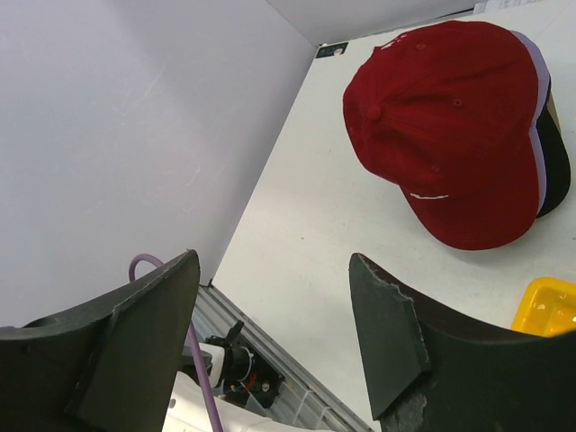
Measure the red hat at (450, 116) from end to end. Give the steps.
Physical span ≈ 25.6 cm
Opposite edges: (429, 26), (483, 248)
Apparent span = sqrt((483 - 429)^2 + (248 - 26)^2) = 228 px
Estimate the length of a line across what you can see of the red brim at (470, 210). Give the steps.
Physical span ≈ 14.4 cm
Opposite edges: (427, 229), (537, 181)
Apparent span = sqrt((537 - 427)^2 + (229 - 181)^2) = 120 px
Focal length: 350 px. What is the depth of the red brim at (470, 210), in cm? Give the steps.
Depth = focal length * physical span / apparent span = 350 * 14.4 / 120 = 42.0 cm
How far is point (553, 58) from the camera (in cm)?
49.8
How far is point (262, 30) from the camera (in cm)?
89.3
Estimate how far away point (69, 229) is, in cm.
75.5
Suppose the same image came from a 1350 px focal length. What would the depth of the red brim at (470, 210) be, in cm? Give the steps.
Depth = focal length * physical span / apparent span = 1350 * 14.4 / 120 = 162.0 cm
